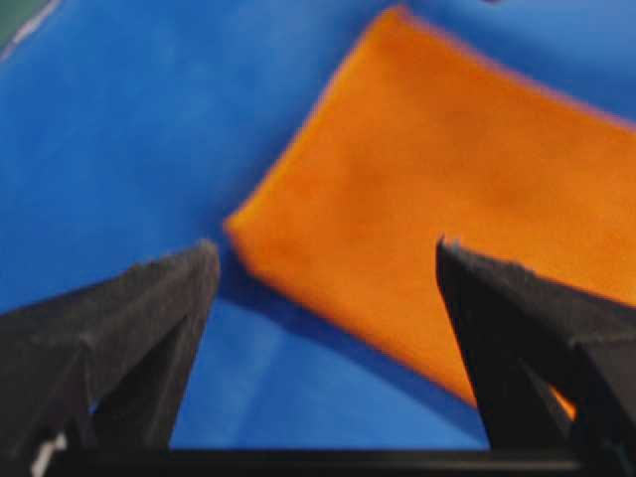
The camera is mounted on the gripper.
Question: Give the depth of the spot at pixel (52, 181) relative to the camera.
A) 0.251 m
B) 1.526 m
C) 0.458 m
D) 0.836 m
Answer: A

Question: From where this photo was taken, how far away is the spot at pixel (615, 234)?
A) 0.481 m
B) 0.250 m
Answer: B

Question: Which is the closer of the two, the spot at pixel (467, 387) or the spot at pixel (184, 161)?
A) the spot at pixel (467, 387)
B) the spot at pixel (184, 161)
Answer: A

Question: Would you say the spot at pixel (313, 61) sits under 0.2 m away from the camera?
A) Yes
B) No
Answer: B

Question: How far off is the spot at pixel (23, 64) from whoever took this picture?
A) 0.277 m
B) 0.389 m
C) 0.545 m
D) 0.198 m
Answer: A

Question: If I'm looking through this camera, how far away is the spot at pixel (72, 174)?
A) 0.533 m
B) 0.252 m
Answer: B

